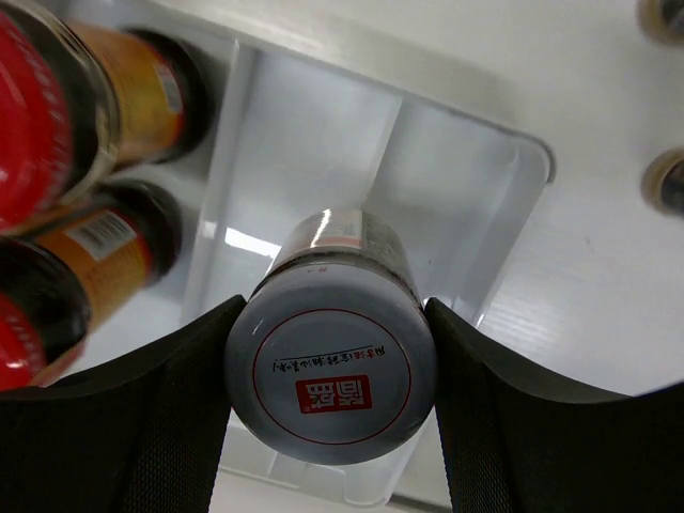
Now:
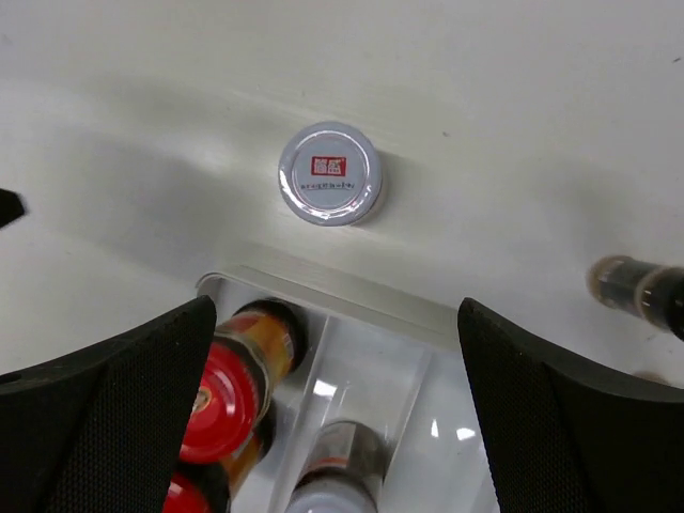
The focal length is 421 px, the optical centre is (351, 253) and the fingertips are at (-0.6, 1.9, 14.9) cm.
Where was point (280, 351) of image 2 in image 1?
[146, 78]
